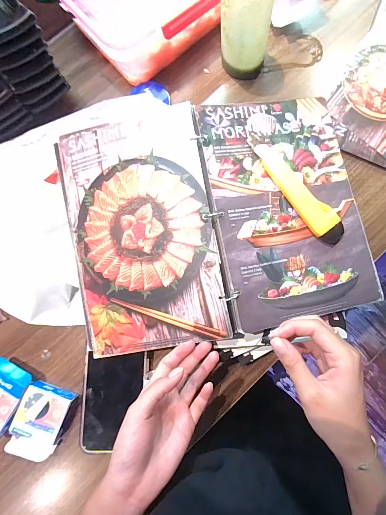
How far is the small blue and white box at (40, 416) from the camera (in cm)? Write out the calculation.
Edges: (55, 386), (25, 459)
Real size ≈ 10.3 cm
Size in the image = √((55 − 25)² + (459 − 386)²) = 79 px
Focal length ≈ 290 px
Depth = focal length × real size / size in the image = 290 × 10.3 / 79 = 37.8 cm
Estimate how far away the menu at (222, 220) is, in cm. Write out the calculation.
Edges: (73, 249), (353, 193)
Real size ≈ 38.1 cm
Size in the image = √((353 − 73)² + (249 − 193)²) = 286 px
Depth = focal length × real size / size in the image = 290 × 38.1 / 286 = 38.6 cm
